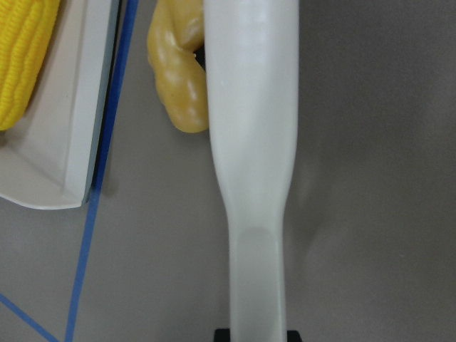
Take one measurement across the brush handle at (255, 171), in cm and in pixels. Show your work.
Physical size ≈ 2.7 cm
Opposite edges: (216, 171), (291, 171)
Size in pixels = 291 - 216 = 75 px
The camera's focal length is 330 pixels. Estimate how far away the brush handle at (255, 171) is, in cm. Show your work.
Distance from the camera = focal length * physical size / size in pixels = 330 * 2.7 / 75 = 11.9 cm
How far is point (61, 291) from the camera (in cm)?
32.0
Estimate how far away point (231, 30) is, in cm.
11.2
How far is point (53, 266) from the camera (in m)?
0.321
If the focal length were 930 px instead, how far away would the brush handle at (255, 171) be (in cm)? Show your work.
Distance from the camera = focal length * physical size / size in pixels = 930 * 2.7 / 75 = 33.5 cm
